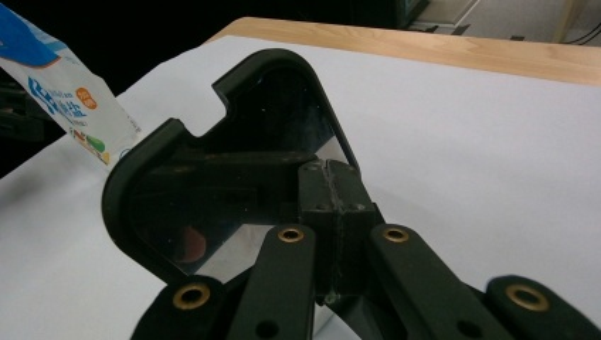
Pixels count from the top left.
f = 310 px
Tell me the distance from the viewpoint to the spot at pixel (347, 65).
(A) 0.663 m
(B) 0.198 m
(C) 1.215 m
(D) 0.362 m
D
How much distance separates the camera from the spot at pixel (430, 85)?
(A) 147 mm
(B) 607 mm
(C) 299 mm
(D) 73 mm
C
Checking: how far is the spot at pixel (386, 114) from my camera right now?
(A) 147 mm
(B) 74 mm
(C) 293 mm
C
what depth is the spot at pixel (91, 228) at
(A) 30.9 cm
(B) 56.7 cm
A
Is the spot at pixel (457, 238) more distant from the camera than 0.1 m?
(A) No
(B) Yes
B
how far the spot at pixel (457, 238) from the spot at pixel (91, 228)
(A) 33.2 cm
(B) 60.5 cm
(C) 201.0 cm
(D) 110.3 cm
A
